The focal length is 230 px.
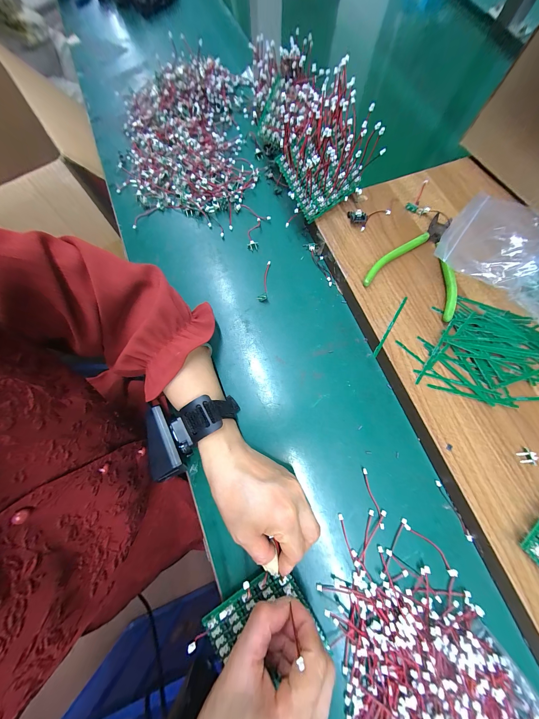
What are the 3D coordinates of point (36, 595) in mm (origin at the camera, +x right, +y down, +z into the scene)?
(-159, 161, 158)

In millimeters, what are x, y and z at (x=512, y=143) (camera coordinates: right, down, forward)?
(324, -287, 307)

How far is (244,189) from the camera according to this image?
0.36m

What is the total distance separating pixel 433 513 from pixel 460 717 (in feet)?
0.43

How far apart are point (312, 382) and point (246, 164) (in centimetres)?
36.8

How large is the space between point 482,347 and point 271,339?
0.23 metres

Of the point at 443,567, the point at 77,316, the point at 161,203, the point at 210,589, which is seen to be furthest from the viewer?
the point at 210,589

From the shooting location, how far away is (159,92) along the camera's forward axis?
15.84 inches

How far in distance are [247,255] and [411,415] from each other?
0.30m

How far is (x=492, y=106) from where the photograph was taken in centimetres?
29.8

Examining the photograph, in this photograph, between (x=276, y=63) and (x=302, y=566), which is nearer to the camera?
(x=302, y=566)

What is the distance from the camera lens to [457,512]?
0.24 metres

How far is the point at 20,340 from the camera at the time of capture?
17.7cm

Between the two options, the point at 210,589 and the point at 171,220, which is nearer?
the point at 171,220

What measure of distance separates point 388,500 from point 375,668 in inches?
5.21

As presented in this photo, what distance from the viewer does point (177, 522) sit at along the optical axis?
0.34 meters

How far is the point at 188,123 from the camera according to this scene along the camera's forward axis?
1.267 ft

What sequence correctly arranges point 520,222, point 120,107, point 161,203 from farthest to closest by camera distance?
point 120,107
point 161,203
point 520,222

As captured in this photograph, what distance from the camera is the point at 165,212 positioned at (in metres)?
0.36

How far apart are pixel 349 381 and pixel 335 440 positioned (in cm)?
7.1

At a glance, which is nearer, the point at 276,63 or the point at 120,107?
the point at 276,63

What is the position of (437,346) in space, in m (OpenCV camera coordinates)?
(0.186, -0.014, 0.256)

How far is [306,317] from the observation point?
30.6 centimetres
